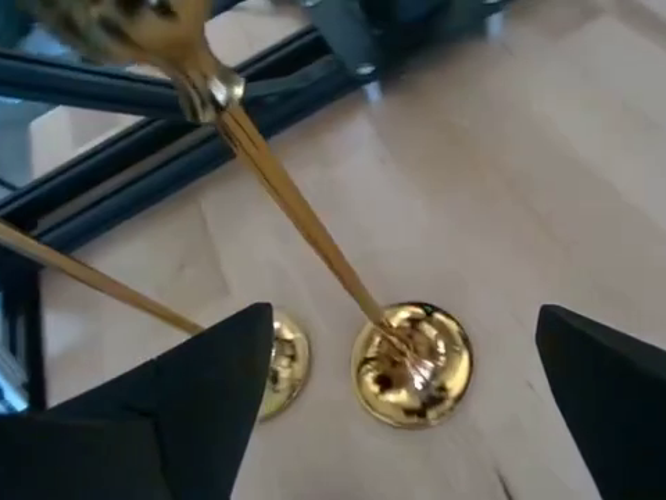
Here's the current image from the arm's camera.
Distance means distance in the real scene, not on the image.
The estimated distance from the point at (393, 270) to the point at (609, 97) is 18 centimeters.
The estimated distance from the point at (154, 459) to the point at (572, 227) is 25 centimeters.
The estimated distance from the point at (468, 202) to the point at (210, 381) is 23 centimeters.
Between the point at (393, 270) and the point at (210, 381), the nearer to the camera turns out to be the point at (210, 381).
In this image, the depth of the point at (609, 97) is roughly 28 centimeters.
